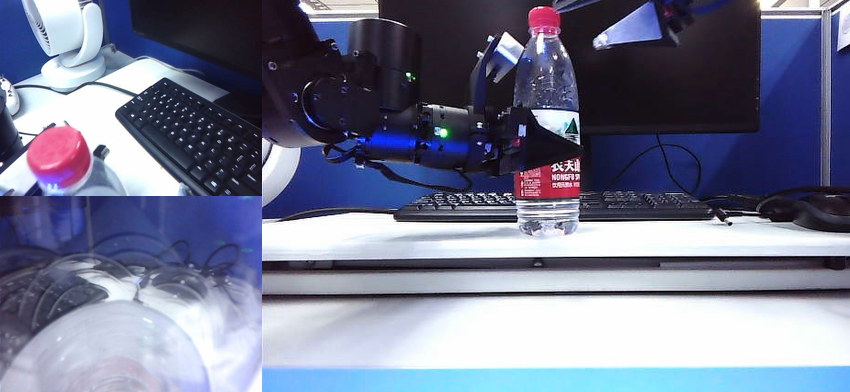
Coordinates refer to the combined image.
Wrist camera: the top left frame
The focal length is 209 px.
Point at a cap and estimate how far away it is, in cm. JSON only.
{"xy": [59, 156], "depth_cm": 10.1}
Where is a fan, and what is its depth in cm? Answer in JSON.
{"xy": [70, 41], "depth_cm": 55.5}
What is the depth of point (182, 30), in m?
0.336
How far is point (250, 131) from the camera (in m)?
0.331
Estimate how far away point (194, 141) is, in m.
0.344
